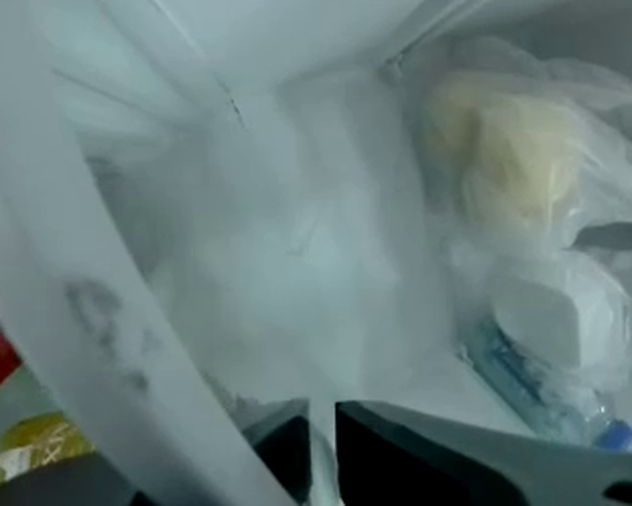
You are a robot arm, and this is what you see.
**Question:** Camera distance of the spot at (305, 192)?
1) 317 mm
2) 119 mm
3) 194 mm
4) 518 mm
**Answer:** 1)

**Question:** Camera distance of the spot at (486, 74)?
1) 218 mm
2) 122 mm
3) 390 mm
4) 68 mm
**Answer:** 1)

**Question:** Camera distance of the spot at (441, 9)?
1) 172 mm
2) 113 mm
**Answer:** 1)

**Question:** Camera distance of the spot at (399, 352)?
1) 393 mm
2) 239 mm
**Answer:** 1)

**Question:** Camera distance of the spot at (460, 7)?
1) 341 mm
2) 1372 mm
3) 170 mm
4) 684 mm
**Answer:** 3)

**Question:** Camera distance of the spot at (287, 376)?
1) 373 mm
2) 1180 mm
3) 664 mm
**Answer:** 1)

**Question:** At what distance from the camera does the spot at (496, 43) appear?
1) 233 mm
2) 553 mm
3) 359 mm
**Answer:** 1)

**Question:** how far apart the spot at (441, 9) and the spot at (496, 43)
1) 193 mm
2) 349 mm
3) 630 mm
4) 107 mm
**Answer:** 4)

